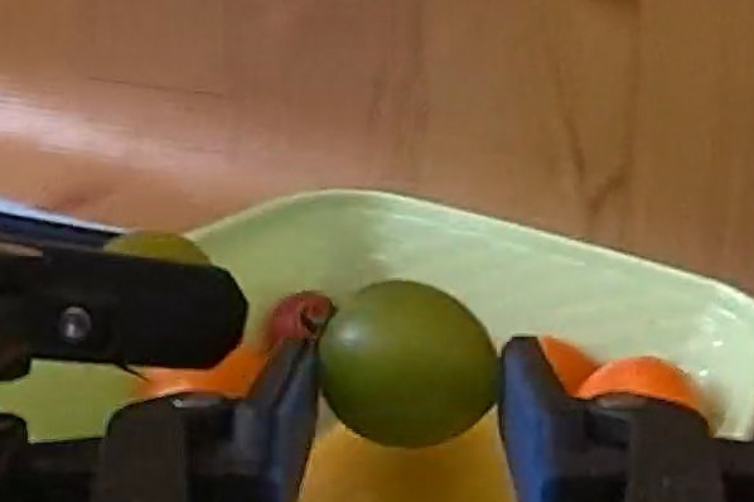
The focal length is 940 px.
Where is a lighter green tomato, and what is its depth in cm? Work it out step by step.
Location: (411, 363)
Opposite edges: (409, 281), (409, 448)
Apparent size = 448 − 281 = 167 px
Real size ≈ 2.6 cm
Distance = focal length × real size / apparent size = 940 × 2.6 / 167 = 14.6 cm
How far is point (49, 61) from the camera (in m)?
0.475
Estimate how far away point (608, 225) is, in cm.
38.9
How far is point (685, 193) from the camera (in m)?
0.372
